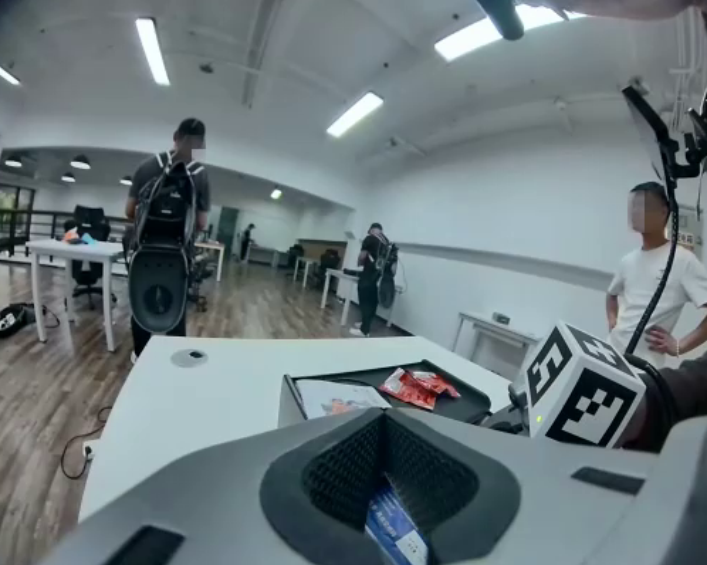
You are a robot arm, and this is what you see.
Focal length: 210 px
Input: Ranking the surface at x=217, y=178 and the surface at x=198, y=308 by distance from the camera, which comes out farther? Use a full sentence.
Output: Of the two, the surface at x=217, y=178 and the surface at x=198, y=308, the farther is the surface at x=217, y=178.
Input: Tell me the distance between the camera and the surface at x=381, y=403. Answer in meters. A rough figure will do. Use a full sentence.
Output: The surface at x=381, y=403 sits 0.2 m from the camera.
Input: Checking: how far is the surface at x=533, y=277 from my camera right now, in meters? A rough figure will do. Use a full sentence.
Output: The surface at x=533, y=277 lies at roughly 1.7 m from the camera.
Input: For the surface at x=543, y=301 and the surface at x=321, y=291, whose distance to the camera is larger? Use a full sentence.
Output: Of the surface at x=543, y=301 and the surface at x=321, y=291, the more remote from the camera is the surface at x=321, y=291.
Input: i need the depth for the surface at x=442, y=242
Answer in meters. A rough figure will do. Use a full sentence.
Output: From the lens, the surface at x=442, y=242 is about 2.8 m away.
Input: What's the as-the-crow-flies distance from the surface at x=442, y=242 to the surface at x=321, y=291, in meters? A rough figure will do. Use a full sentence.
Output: The distance from the surface at x=442, y=242 to the surface at x=321, y=291 is 3.2 m.
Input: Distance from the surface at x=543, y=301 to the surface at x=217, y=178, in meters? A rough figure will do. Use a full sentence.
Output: Measured point to point, the surface at x=217, y=178 and the surface at x=543, y=301 are 6.3 m apart.
